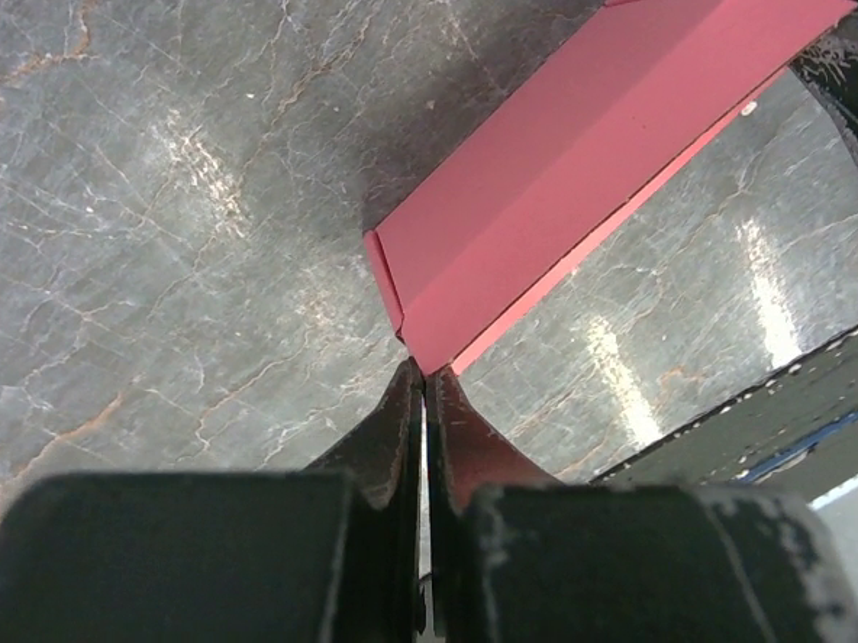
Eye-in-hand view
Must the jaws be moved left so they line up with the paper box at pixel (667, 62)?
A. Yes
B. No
B. No
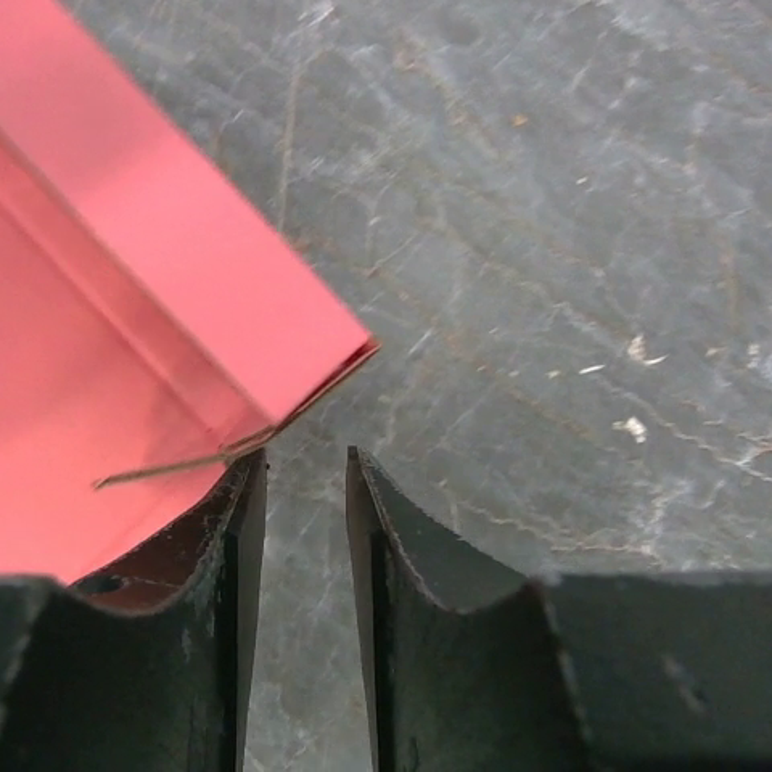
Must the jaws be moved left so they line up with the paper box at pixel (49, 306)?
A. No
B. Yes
B. Yes
